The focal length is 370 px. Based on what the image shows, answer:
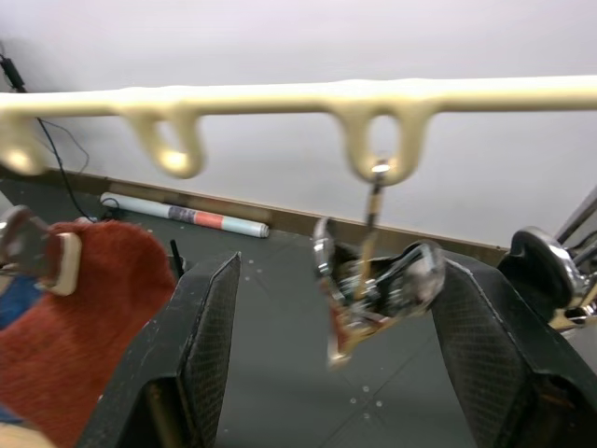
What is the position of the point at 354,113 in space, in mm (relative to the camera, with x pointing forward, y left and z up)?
(85, -14, 26)

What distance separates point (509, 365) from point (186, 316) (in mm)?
60

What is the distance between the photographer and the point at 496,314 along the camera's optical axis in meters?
0.068

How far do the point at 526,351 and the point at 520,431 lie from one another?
1.6 cm

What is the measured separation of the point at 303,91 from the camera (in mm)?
86

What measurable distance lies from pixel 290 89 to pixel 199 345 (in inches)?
2.37

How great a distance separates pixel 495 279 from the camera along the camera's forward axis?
77 mm

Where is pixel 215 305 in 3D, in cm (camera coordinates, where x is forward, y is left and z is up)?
(7.5, 1.6, -1.7)

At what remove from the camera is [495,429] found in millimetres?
69

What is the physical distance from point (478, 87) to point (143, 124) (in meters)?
0.081

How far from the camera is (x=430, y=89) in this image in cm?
8.1

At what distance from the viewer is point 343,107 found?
3.33 inches

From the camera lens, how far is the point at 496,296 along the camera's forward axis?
0.237ft

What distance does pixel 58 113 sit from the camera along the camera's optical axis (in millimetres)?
95
